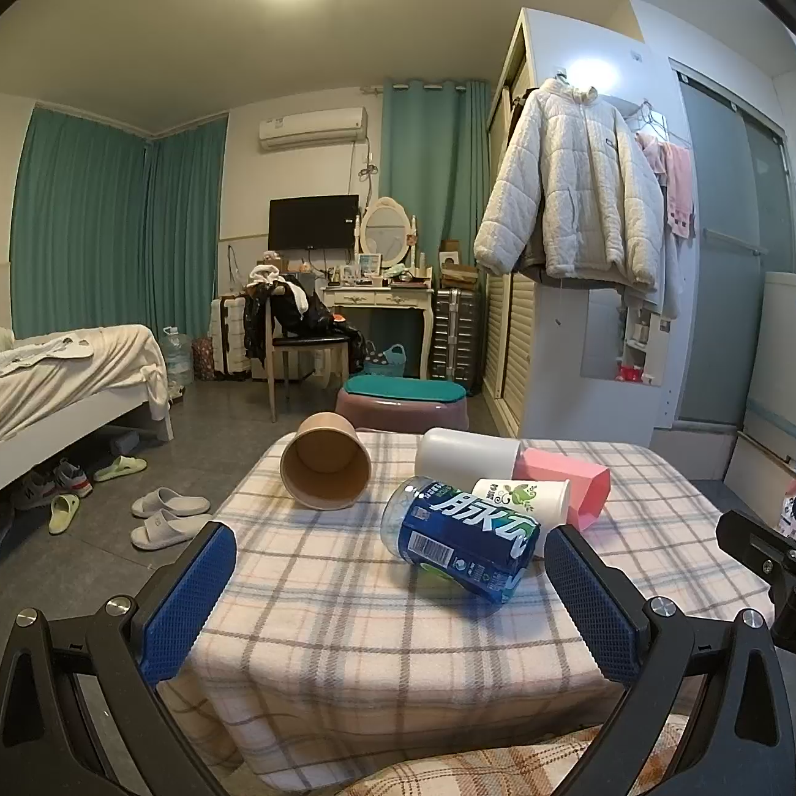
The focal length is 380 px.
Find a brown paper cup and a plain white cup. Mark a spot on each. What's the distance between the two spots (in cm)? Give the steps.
Brown paper cup: at (326, 468), depth ≈ 43.5 cm
Plain white cup: at (452, 457), depth ≈ 37.1 cm
Difference in the image plane ≈ 13.7 cm
Depth difference = 43.5 − 37.1 = 6.4 cm
Straight-line distance = √(difference in the image plane² + depth difference²) = √(13.7² + 6.4²) = 15.1 cm
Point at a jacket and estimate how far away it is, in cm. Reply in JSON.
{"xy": [574, 153], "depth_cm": 87.8}
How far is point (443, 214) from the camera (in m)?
2.508
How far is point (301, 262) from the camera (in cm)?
276.9
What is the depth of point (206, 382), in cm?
276.7
